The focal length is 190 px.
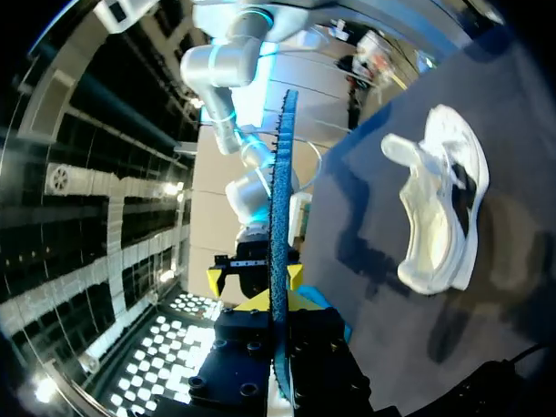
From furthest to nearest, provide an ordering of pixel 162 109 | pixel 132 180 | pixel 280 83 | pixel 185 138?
1. pixel 185 138
2. pixel 162 109
3. pixel 132 180
4. pixel 280 83

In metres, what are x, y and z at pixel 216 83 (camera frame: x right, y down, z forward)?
(-0.150, -0.306, 0.380)

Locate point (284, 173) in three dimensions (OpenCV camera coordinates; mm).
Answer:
(3, -15, 82)

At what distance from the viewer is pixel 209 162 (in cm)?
217.0

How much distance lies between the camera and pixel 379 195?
0.45m

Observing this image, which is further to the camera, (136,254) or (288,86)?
(136,254)

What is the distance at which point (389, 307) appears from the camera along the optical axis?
1.032ft

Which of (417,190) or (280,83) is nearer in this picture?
(417,190)

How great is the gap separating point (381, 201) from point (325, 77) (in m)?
2.54

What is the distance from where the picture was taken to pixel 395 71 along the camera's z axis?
4.373 feet

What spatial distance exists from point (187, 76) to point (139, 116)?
182.46 inches

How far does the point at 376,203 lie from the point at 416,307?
0.949ft

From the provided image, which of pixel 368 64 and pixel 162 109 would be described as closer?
pixel 368 64

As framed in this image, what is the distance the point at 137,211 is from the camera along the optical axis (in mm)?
4424

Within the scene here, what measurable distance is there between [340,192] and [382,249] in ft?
1.15

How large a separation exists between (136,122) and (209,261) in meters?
3.99

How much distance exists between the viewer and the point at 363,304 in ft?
1.34

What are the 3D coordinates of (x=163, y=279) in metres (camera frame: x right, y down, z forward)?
(-4.303, 2.588, 5.929)

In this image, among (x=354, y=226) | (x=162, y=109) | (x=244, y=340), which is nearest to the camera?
(x=244, y=340)

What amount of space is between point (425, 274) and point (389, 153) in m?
0.15

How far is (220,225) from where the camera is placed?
2.36 m

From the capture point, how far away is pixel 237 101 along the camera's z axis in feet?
5.70

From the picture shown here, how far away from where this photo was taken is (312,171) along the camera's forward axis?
89.30 inches
